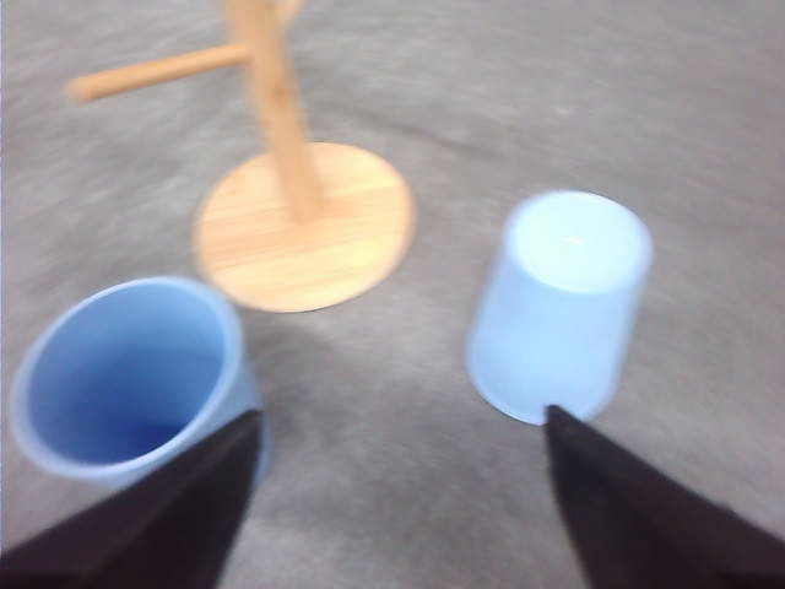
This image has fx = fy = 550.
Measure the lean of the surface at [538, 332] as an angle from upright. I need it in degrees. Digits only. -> 7
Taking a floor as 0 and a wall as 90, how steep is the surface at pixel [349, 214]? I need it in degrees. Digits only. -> 2
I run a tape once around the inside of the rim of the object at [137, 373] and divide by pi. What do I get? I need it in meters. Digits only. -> 0.077
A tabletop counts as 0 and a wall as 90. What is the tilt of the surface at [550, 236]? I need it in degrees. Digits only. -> 3
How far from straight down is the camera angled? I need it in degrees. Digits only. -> 35
